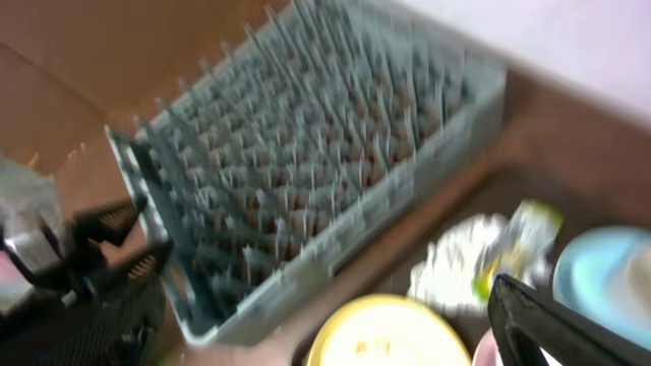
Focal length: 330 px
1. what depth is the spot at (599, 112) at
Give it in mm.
424
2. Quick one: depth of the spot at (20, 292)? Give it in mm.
324
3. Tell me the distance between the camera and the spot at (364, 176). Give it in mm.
484
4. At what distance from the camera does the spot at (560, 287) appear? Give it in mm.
334
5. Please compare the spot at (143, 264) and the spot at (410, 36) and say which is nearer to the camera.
spot at (143, 264)
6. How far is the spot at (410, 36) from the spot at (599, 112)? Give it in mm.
268
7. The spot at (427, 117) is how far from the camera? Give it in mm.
493
